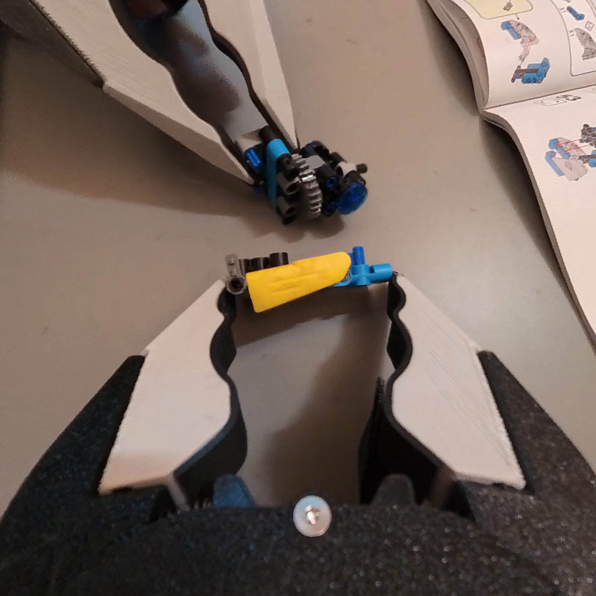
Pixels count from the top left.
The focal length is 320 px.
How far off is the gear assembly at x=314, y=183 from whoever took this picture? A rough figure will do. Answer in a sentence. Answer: Relative to the camera, the gear assembly at x=314, y=183 sits at a depth of 141 mm.
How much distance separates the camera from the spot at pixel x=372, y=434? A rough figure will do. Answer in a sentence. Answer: The spot at pixel x=372, y=434 lies at roughly 136 mm from the camera.
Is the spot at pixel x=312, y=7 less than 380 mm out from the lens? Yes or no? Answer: Yes
